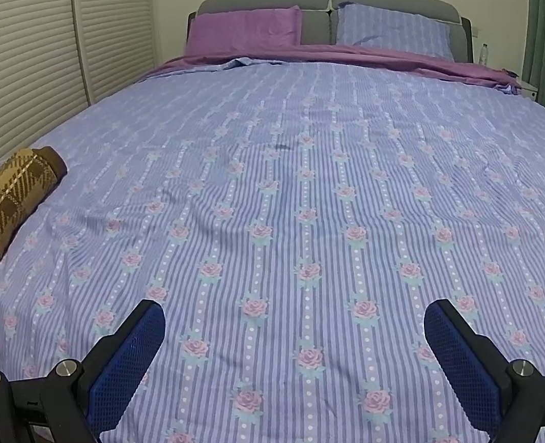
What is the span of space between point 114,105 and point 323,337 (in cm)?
98.4

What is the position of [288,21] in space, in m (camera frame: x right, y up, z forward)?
(0.081, 1.220, 1.632)

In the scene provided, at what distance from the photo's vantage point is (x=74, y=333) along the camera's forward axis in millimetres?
257

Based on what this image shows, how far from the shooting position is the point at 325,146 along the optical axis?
48.8 centimetres

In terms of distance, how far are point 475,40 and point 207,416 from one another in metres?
2.584

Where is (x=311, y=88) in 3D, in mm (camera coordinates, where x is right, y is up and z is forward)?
(98, 343, 754)

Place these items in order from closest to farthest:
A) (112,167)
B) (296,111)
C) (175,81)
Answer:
(112,167)
(296,111)
(175,81)

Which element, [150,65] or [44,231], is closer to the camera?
[44,231]

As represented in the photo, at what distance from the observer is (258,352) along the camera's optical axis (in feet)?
0.800

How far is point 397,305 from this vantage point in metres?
0.256

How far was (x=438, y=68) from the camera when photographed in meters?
0.978

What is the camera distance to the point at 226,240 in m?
0.352

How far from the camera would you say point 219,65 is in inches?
46.49

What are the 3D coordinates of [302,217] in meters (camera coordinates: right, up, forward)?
(0.034, 0.005, 0.359)

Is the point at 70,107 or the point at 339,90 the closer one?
the point at 339,90

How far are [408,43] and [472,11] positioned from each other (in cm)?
83.6

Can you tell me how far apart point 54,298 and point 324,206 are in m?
0.342

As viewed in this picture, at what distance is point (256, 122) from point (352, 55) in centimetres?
73.7

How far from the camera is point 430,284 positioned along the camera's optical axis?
26.7cm

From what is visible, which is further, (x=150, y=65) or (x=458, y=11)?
(x=150, y=65)

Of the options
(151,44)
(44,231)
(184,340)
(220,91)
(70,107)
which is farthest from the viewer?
(151,44)

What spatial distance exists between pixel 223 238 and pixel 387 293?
0.188 m

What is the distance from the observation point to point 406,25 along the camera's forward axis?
1468 millimetres
